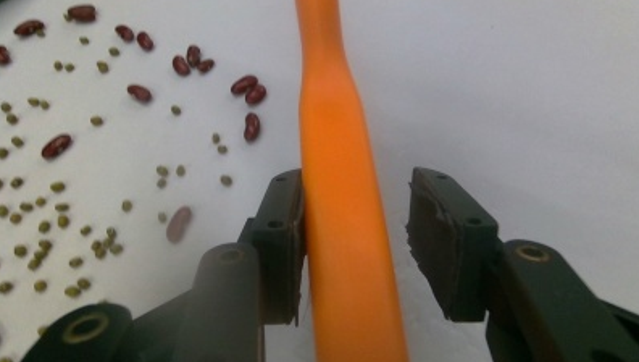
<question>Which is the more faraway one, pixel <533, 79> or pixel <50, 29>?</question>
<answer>pixel <50, 29></answer>
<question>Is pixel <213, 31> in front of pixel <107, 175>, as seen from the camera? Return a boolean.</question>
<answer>False</answer>
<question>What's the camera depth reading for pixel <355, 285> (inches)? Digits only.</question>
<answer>2.9</answer>
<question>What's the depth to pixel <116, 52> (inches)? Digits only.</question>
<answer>8.6</answer>
